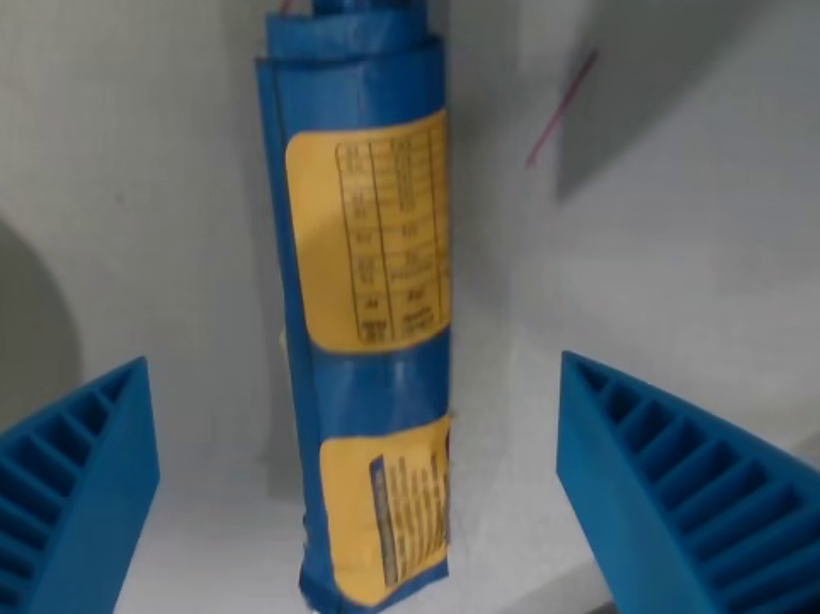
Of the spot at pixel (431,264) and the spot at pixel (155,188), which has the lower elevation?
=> The spot at pixel (155,188)
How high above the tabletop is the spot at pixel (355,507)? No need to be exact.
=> 3 cm
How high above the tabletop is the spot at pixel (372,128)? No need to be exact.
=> 3 cm
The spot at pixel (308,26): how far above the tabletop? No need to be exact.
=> 3 cm
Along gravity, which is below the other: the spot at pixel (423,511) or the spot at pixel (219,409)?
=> The spot at pixel (219,409)
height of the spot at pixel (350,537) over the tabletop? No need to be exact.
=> 3 cm
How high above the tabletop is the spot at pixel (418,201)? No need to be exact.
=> 3 cm
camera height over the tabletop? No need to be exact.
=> 24 cm
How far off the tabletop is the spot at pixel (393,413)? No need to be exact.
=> 3 cm
